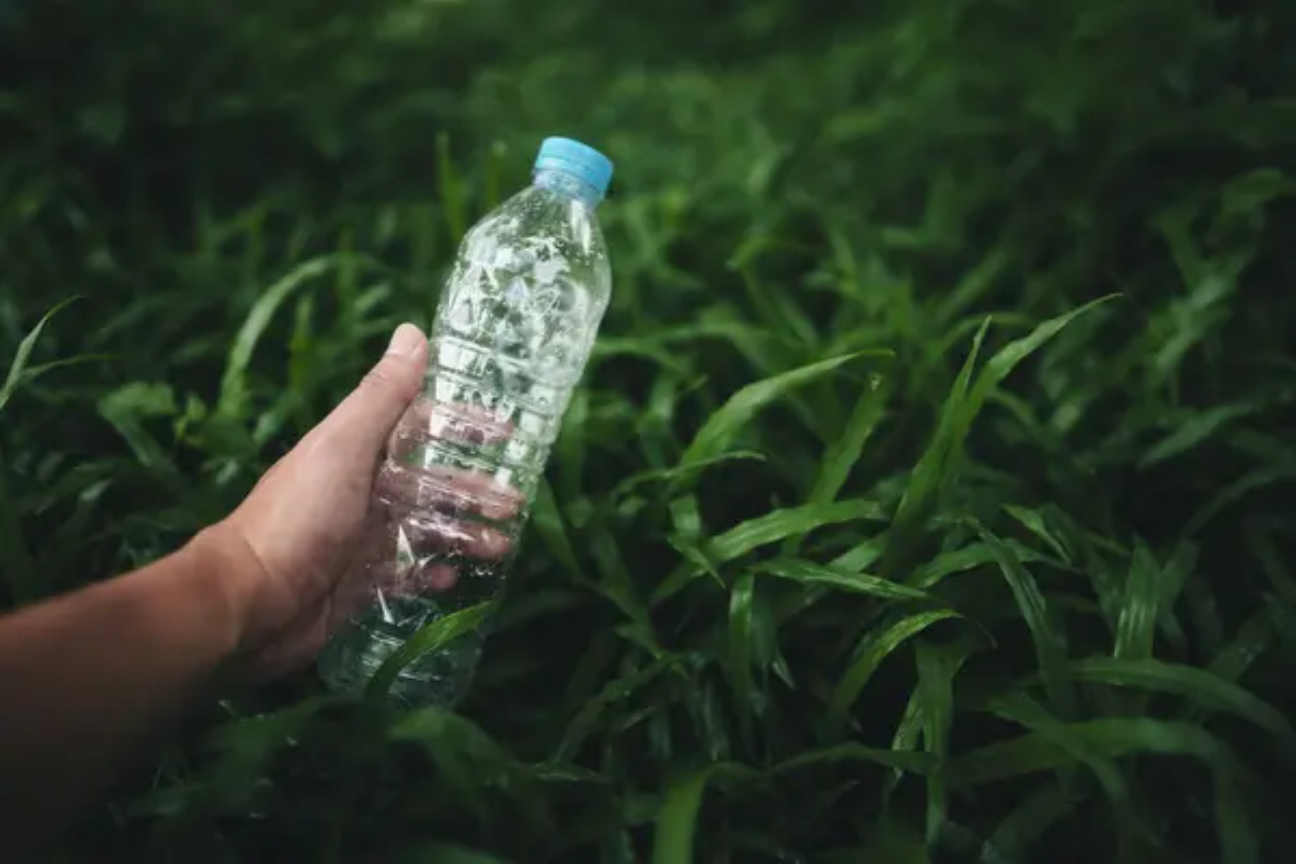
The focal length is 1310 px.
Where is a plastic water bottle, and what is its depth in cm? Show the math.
Location: (480, 424)
Edges: (394, 696), (579, 143)
Apparent size = √((579 − 394)² + (696 − 143)²) = 583 px
Actual size ≈ 25.4 cm
Depth = focal length × actual size / apparent size = 1310 × 25.4 / 583 = 57.1 cm
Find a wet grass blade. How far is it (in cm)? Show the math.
Location: (962, 422)
Edges: (888, 556), (1107, 297)
Apparent size = √((1107 − 888)² + (556 − 297)²) = 339 px
Actual size ≈ 13.1 cm
Depth = focal length × actual size / apparent size = 1310 × 13.1 / 339 = 50.6 cm
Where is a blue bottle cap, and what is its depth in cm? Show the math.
Location: (575, 163)
Edges: (541, 147), (610, 178)
Apparent size = √((610 − 541)² + (178 − 147)²) = 76 px
Actual size ≈ 2.9 cm
Depth = focal length × actual size / apparent size = 1310 × 2.9 / 76 = 50.0 cm
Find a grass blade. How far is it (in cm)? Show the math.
Location: (754, 405)
Edges: (681, 459), (886, 353)
Apparent size = √((886 − 681)² + (459 − 353)²) = 231 px
Actual size ≈ 9.5 cm
Depth = focal length × actual size / apparent size = 1310 × 9.5 / 231 = 53.9 cm
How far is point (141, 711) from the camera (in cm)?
38.8
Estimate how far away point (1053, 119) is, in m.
0.717
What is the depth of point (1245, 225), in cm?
63.7
